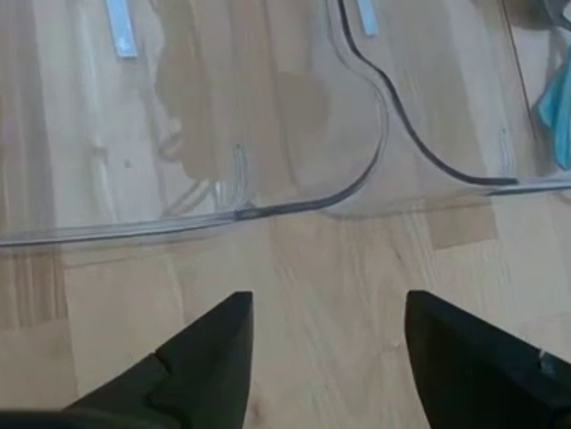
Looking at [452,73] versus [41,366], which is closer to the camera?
[41,366]

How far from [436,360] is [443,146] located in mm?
214

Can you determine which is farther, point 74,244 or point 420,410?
point 420,410

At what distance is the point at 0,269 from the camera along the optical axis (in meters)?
0.193

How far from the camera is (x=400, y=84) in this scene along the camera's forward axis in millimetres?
280

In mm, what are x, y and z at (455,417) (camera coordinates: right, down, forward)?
(29, 34, 81)

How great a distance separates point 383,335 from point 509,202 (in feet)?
0.387

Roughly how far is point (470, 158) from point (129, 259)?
19.9 cm

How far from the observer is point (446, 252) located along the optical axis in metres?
0.269

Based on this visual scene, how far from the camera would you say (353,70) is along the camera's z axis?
27.1 cm

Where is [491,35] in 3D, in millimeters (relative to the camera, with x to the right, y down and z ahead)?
(132, -114, 314)

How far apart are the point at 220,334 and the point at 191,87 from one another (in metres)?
0.178

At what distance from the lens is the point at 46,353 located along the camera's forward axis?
19.3 centimetres

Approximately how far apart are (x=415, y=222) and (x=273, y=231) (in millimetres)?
82

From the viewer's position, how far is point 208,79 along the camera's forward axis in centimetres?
24.0

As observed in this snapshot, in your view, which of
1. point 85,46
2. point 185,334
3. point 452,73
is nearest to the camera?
point 185,334

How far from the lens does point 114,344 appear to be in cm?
20.2

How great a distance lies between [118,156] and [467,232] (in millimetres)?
190

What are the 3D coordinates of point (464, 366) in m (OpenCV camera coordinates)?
(0.029, 0.024, 0.078)

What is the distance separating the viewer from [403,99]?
27.9 cm

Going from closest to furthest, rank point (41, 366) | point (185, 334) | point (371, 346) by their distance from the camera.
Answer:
point (185, 334), point (41, 366), point (371, 346)

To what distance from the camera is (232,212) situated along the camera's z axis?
23.1 cm

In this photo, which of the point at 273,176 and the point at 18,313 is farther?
the point at 273,176
